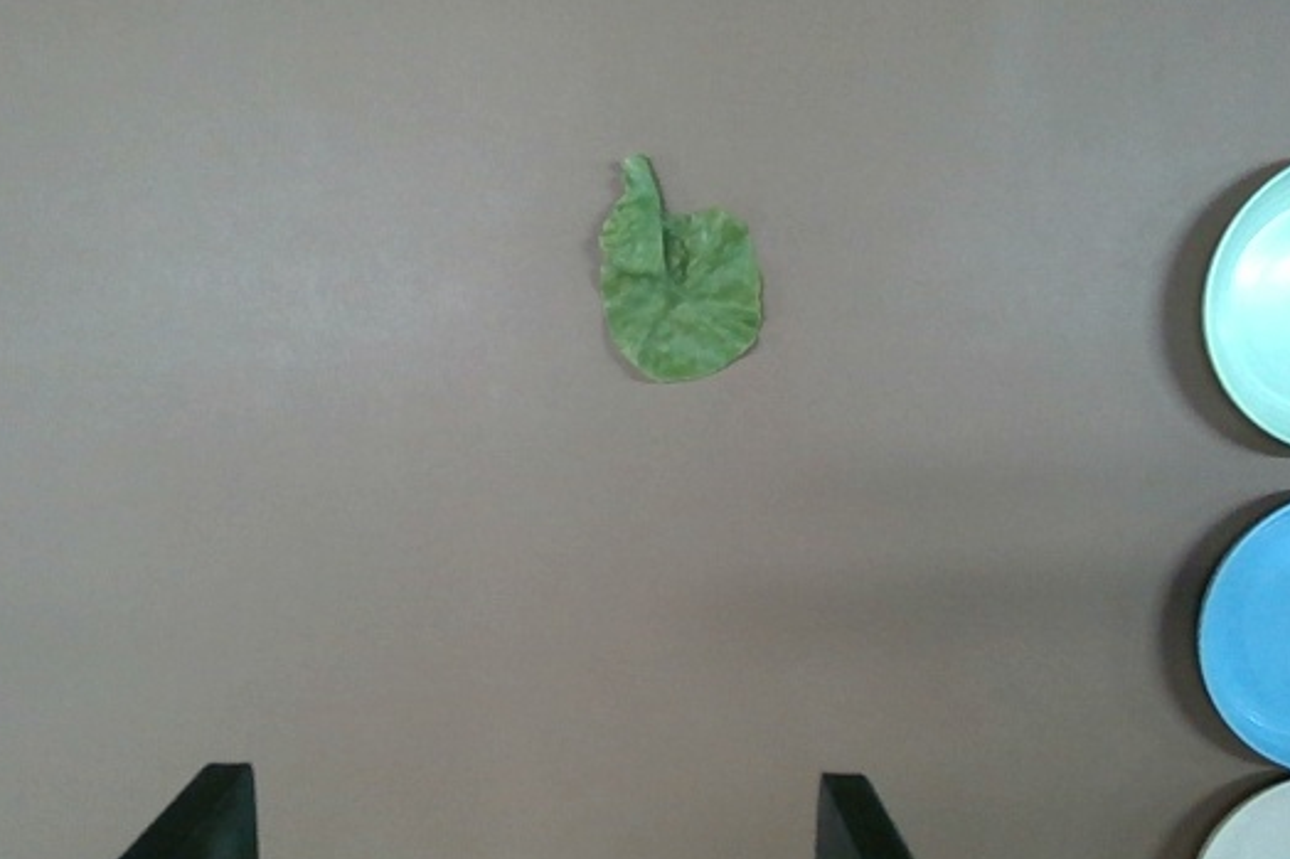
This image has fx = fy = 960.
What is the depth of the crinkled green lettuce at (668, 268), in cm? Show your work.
True size ≈ 10.2 cm
Edge pixels: (601, 268), (757, 268)
Size in the image = 757 - 601 = 156 px
Depth = focal length × true size / size in the image = 960 × 10.2 / 156 = 62.8 cm
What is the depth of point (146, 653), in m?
0.66
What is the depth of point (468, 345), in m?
0.64
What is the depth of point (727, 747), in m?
0.66
